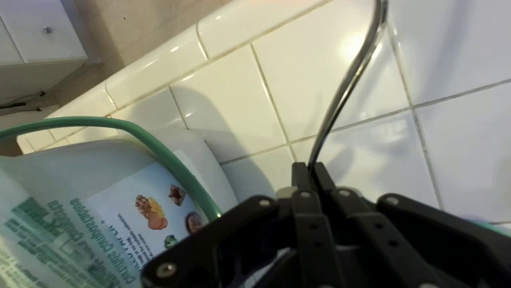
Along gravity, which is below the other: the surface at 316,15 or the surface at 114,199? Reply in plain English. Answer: It's the surface at 316,15.
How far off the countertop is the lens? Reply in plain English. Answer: The camera is at 267 mm.
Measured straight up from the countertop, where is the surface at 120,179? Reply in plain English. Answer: Its height is 132 mm.
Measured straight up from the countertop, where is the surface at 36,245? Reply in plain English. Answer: It's 202 mm up.
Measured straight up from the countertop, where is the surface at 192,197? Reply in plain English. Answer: Its height is 85 mm.
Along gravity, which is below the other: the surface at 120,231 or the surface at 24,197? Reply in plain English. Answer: The surface at 120,231 is lower.
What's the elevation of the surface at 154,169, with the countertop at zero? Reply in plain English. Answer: It's 96 mm up.
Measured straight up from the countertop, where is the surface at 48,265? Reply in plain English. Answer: Its height is 203 mm.
